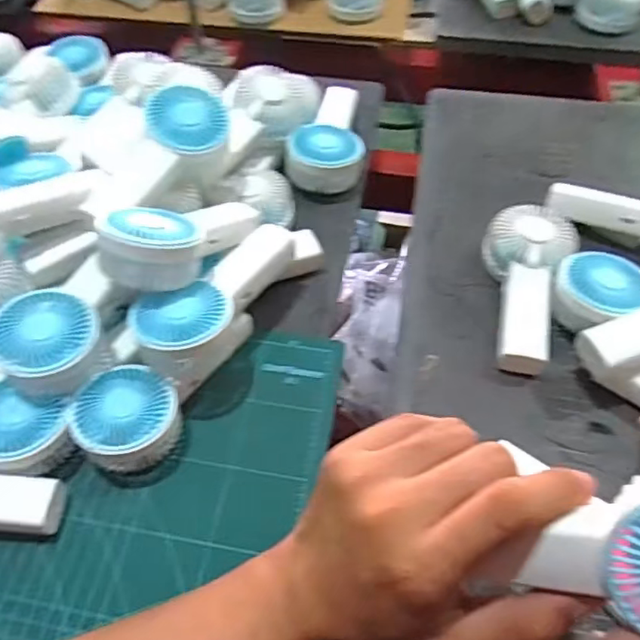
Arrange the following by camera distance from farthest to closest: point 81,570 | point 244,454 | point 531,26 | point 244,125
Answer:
1. point 531,26
2. point 244,125
3. point 244,454
4. point 81,570

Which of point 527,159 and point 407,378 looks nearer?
point 407,378

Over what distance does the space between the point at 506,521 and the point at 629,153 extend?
0.472 m

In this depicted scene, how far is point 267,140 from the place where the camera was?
516 mm

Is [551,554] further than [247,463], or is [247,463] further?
[247,463]

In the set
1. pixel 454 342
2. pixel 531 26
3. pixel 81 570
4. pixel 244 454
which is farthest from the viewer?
pixel 531 26

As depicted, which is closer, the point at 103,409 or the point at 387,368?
the point at 103,409

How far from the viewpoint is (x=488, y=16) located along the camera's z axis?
0.710 metres

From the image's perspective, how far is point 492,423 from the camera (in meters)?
0.397

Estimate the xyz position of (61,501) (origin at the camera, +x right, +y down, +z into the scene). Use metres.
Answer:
(-0.164, 0.115, 0.359)

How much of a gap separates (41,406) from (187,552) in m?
0.132

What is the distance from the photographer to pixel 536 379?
413mm

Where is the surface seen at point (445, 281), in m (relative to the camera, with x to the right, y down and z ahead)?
(0.100, -0.030, 0.462)

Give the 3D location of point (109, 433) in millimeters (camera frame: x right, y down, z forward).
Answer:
(-130, 70, 351)

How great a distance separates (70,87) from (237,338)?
1.044 ft

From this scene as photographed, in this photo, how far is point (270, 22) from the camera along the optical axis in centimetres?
71.0

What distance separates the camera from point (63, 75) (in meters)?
0.540

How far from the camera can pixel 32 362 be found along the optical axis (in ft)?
1.134

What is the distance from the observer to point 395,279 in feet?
1.527

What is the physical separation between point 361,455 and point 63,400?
0.686ft

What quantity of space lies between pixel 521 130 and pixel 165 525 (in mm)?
492

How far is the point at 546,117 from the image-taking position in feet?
1.944

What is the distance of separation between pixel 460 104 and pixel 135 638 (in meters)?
0.555
